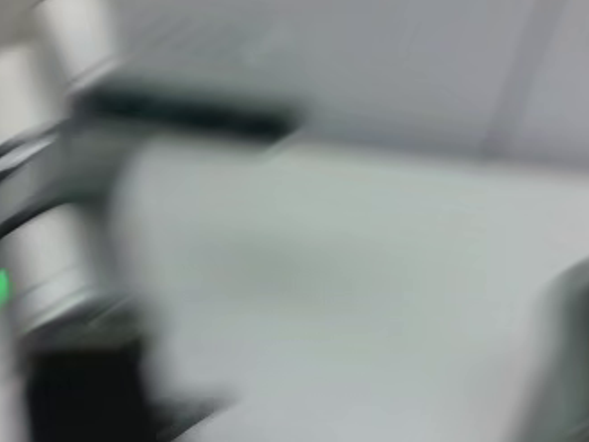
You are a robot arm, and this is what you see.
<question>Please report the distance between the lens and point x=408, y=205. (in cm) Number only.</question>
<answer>70.7</answer>
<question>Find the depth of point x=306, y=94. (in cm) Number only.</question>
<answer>79.1</answer>
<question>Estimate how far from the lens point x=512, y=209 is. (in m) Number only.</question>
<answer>0.717</answer>
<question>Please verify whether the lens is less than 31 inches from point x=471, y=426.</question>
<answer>yes</answer>
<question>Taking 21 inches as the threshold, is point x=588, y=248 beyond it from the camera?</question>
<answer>yes</answer>
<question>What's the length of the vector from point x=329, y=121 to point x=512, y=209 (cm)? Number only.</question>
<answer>14.7</answer>
